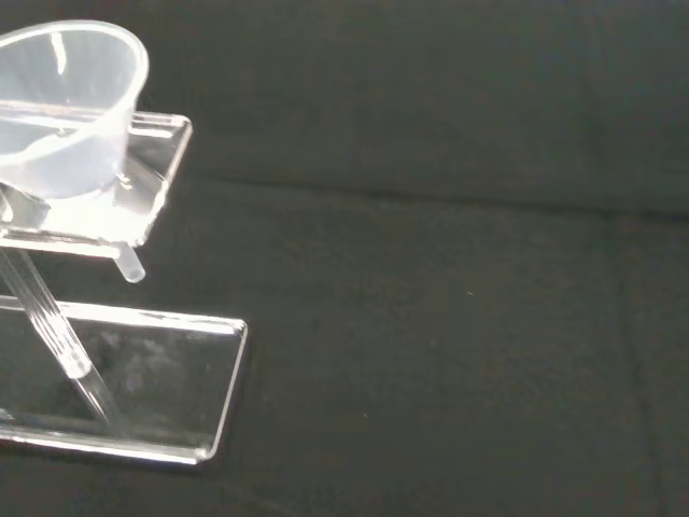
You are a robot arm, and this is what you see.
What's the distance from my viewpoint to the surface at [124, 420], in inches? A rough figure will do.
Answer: 16 inches.
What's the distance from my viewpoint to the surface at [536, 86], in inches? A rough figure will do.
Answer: 25 inches.
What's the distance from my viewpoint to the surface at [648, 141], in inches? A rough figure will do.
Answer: 23 inches.
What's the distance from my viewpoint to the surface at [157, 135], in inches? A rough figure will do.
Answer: 12 inches.
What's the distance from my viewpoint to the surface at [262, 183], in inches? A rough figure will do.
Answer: 21 inches.
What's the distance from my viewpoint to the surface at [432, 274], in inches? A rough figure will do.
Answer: 19 inches.
